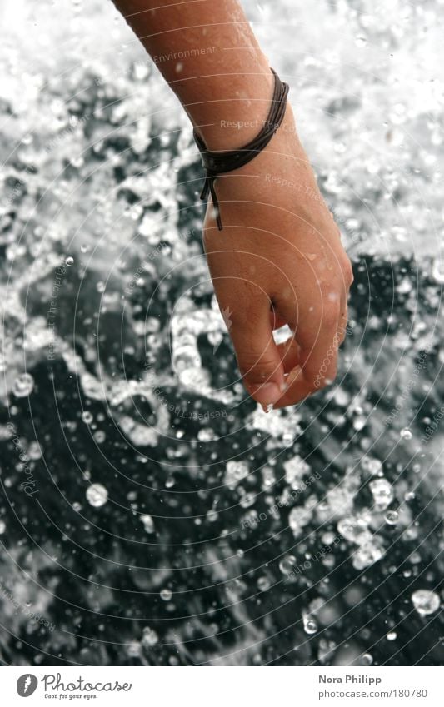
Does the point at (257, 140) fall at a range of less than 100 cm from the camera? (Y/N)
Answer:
Y.
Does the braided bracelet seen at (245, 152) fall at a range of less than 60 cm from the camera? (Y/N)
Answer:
Y.
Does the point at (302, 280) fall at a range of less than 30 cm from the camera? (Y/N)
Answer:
N.
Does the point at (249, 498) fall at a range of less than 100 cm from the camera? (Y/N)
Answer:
Y.
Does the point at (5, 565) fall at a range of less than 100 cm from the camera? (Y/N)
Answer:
Y.
